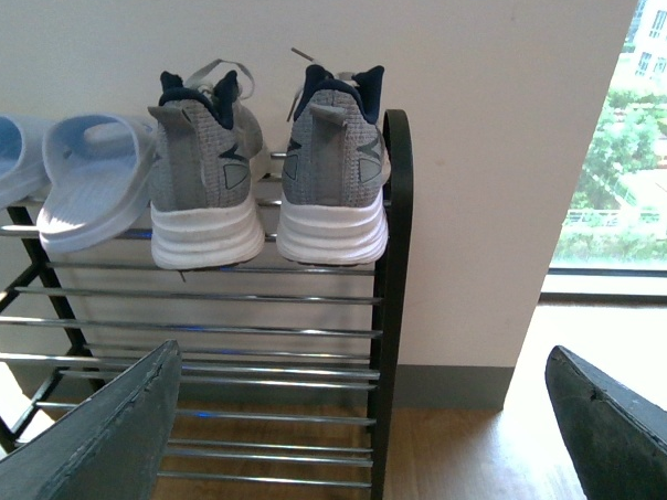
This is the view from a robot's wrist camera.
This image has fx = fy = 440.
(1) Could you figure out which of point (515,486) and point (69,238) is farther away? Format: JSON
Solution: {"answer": "point (515,486)"}
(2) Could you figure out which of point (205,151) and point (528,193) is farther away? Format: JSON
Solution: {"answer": "point (528,193)"}
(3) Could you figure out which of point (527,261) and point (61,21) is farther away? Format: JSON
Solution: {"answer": "point (527,261)"}
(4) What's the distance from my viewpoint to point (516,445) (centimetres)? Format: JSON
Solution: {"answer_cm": 73.7}
